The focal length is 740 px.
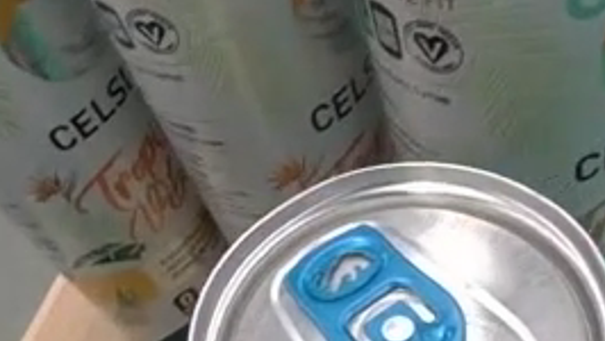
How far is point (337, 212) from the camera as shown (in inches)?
3.77

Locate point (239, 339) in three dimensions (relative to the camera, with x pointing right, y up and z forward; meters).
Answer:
(-0.007, -0.020, 0.087)

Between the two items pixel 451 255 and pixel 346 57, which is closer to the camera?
pixel 451 255

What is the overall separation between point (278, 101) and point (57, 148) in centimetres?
5.9

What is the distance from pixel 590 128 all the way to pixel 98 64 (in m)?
0.107

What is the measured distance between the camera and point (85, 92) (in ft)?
0.566

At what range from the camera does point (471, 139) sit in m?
0.128

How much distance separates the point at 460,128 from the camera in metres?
0.128

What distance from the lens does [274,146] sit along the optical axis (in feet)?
0.531

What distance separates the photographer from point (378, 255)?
0.089 metres

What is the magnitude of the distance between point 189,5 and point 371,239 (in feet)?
0.214

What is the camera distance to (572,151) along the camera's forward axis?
0.128 metres

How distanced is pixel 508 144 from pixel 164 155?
0.330 feet

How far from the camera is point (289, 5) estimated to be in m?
0.139

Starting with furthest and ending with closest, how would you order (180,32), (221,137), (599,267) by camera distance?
1. (221,137)
2. (180,32)
3. (599,267)

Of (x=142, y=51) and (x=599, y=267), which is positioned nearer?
(x=599, y=267)

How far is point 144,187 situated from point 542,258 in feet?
0.431

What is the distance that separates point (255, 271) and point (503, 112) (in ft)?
0.176

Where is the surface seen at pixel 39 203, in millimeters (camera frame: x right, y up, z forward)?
(-66, -9, 190)

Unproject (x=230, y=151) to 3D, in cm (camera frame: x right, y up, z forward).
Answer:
(-1.6, 0.4, 16.4)

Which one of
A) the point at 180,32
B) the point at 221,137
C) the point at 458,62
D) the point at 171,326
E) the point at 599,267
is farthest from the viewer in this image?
the point at 171,326

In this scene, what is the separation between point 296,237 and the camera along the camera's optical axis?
0.094m

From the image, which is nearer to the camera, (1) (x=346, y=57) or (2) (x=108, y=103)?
(1) (x=346, y=57)
